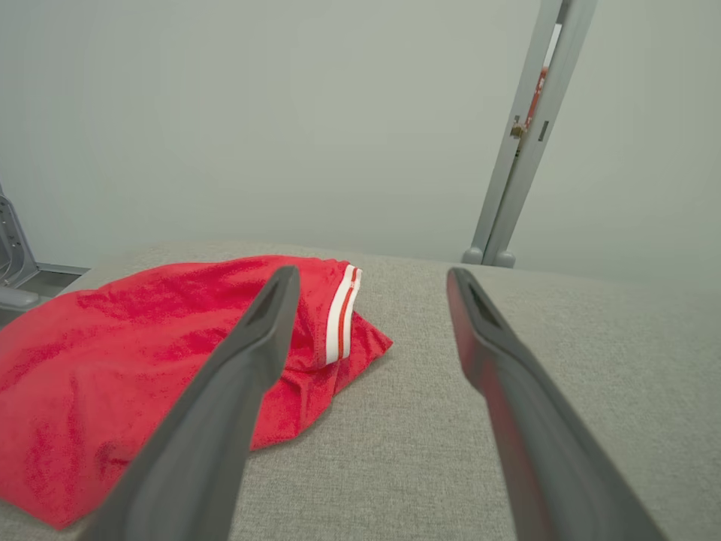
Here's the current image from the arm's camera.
Input: Is the distance from the camera to the spot at pixel (656, 309) smaller than the distance from the camera to the spot at pixel (363, 119)?
Output: Yes.
Input: Which is further off, the spot at pixel (620, 417) or the spot at pixel (25, 252)?
Output: The spot at pixel (25, 252).
Input: Can you tell how far the spot at pixel (161, 64) is from the camera?
Output: 584 millimetres.
